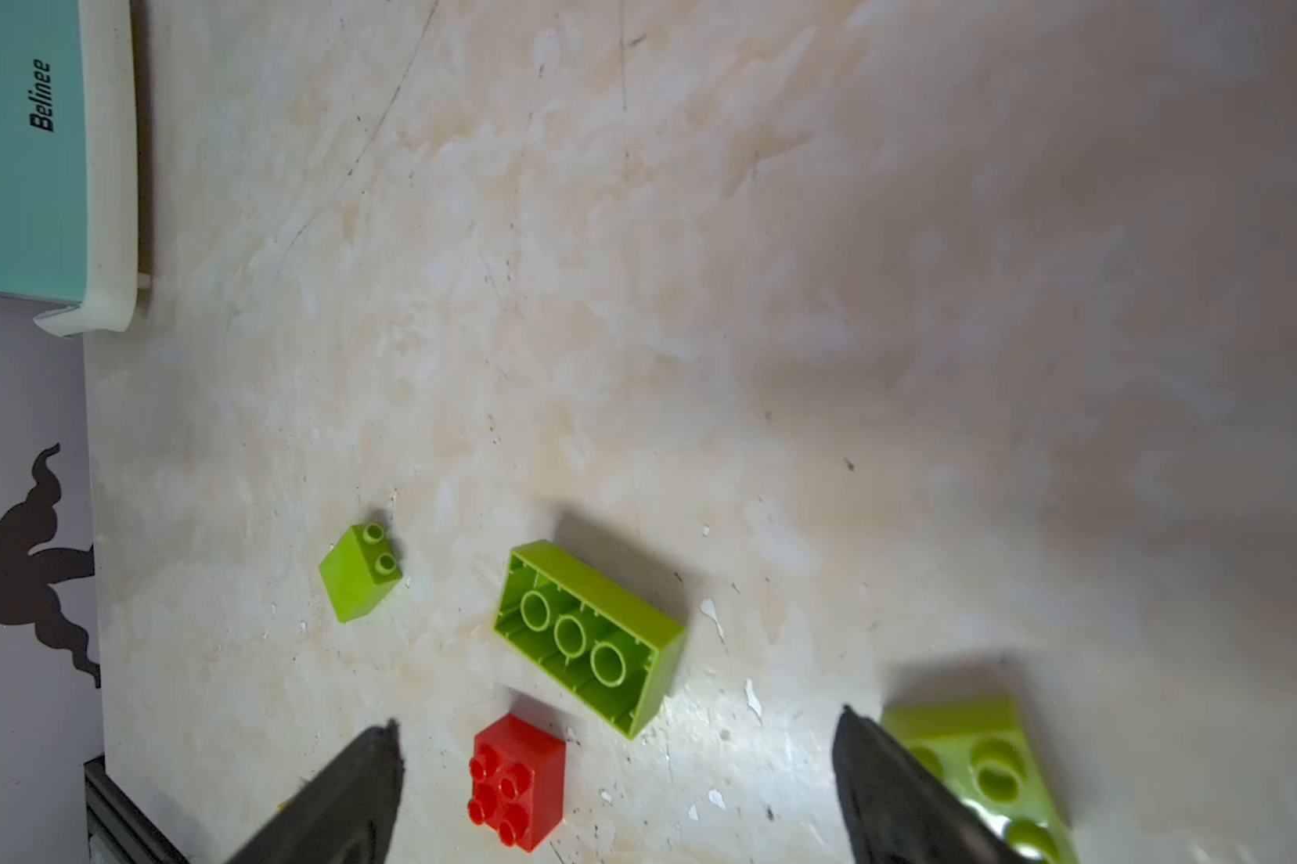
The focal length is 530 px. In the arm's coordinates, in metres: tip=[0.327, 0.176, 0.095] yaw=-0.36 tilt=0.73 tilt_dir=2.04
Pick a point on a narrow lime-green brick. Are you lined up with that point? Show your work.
Narrow lime-green brick: pixel (605, 643)
Spot straight below the gripper: (764, 627)
Offset right in the picture ~ -0.045 m
Offset up in the picture ~ -0.007 m
Picture right, in the arm's axes = (cos(yaw), sin(yaw)) = (cos(-0.36), sin(-0.36)) = (0.936, -0.352)
Picture up, in the arm's axes = (-sin(yaw), cos(yaw)) = (0.352, 0.936)
Move = offset right * picture right + offset up * picture up = -0.045 * (0.936, -0.352) + (-0.007) * (0.352, 0.936) = (-0.045, 0.009) m
Target = tip + move = (0.327, 0.176) + (-0.045, 0.009) = (0.282, 0.185) m
Distance to move = sqrt((-0.045)**2 + 0.009**2) = 0.046 m
Lined up (within 0.02 m)? 0.046 >= 0.02, so no
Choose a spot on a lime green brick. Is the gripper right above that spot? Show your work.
Lime green brick: pixel (360, 569)
Spot straight below the gripper: (764, 627)
Offset right in the picture ~ -0.192 m
Offset up in the picture ~ -0.003 m
Picture right, in the arm's axes = (cos(yaw), sin(yaw)) = (cos(-0.36), sin(-0.36)) = (0.936, -0.352)
Picture up, in the arm's axes = (-sin(yaw), cos(yaw)) = (0.352, 0.936)
Move = offset right * picture right + offset up * picture up = -0.192 * (0.936, -0.352) + (-0.003) * (0.352, 0.936) = (-0.181, 0.065) m
Target = tip + move = (0.327, 0.176) + (-0.181, 0.065) = (0.146, 0.241) m
Distance to move = sqrt((-0.181)**2 + 0.065**2) = 0.192 m
Lined up (within 0.02 m)? 0.192 >= 0.02, so no
